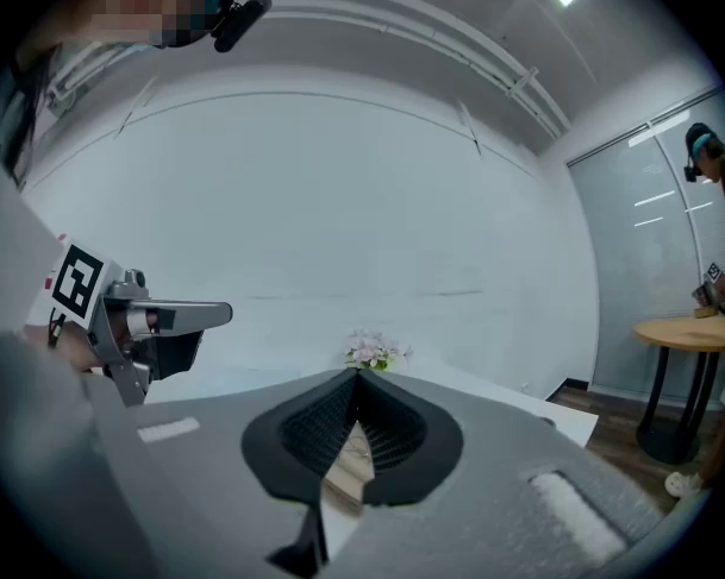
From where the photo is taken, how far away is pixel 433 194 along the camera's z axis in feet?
2.55

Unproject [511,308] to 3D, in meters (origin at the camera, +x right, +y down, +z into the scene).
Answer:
(0.847, 0.112, 0.860)

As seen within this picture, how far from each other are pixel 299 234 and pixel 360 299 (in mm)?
321

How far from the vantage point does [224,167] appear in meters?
0.54

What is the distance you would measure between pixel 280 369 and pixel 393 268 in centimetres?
55.6

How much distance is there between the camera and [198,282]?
0.50m

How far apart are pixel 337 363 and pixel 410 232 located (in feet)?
1.94

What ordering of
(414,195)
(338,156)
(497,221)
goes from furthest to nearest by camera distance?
(497,221) → (414,195) → (338,156)

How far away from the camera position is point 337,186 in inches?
25.89

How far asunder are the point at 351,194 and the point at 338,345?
0.58 meters

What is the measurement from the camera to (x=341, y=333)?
2.050 ft

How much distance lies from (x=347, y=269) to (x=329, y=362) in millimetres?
339

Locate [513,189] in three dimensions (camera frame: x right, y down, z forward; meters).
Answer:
(1.115, -0.726, 0.991)

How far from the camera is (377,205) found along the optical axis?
69.6 cm

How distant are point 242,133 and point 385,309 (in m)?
1.01

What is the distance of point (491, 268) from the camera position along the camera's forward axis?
0.83 metres

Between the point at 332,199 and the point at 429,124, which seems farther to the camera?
the point at 429,124

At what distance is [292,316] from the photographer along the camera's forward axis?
0.59 m

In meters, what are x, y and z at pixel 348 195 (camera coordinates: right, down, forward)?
(-0.056, -0.376, 0.666)

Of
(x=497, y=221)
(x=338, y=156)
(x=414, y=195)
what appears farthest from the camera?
(x=497, y=221)

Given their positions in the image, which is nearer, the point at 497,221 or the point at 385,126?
the point at 385,126

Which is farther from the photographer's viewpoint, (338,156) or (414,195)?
(414,195)

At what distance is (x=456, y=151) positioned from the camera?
861mm
